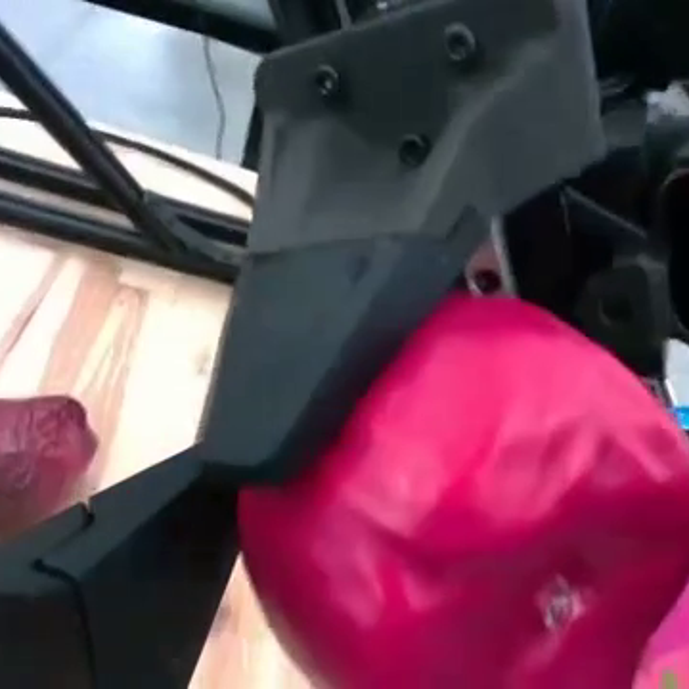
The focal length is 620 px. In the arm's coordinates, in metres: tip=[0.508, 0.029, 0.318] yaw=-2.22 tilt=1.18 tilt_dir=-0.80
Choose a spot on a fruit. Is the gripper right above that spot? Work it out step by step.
Fruit: at (479, 500)
Going straight down, the gripper lands at: (463, 453)
Gap right in the image: about -0.011 m, after correcting for the viewing angle (in raw pixels, the point is right of the landing spot)
Gap up in the image: about -0.026 m
Image right, in the arm's axes = (cos(yaw), sin(yaw)) = (cos(-2.22), sin(-2.22)) = (-0.605, -0.797)
Image up, in the arm's axes = (-sin(yaw), cos(yaw)) = (0.797, -0.605)
Move = gap right * image right + gap up * image up = -0.011 * (-0.605, -0.797) + (-0.026) * (0.797, -0.605) = (-0.014, 0.024) m
Target = tip + move = (0.508, 0.029) + (-0.014, 0.024) = (0.494, 0.053) m
Length of the move = sqrt((-0.014)^2 + 0.024^2) = 0.028 m
Lined up (within 0.02 m)? 0.028 >= 0.02, so no
